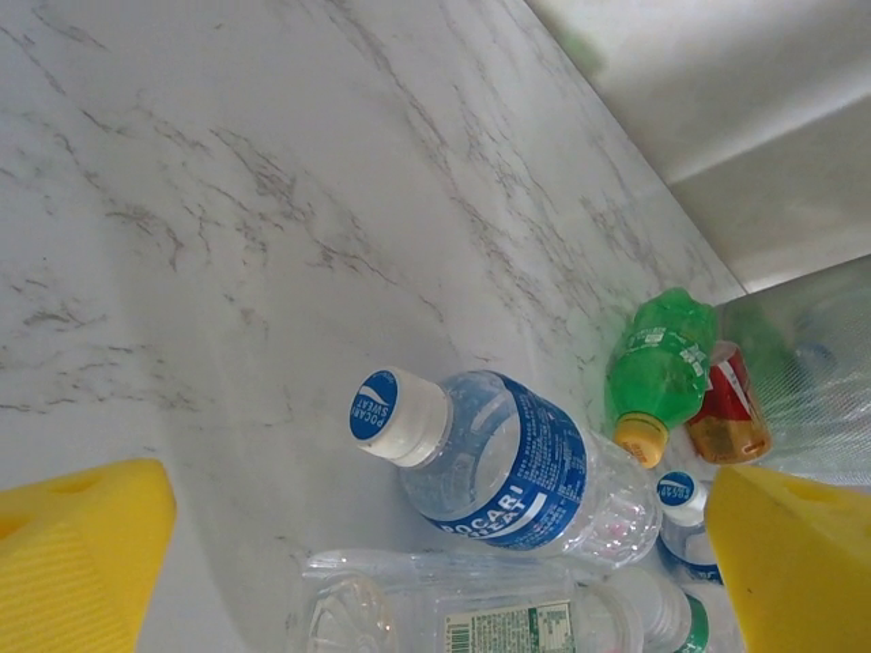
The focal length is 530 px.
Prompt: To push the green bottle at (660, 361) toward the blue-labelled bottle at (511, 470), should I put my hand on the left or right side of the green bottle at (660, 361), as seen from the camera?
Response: right

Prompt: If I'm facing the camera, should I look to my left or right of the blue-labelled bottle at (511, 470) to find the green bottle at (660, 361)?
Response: left

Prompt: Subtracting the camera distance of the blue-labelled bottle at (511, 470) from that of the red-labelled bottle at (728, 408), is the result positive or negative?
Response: positive

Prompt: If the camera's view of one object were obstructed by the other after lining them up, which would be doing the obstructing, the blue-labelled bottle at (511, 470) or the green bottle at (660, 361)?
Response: the blue-labelled bottle

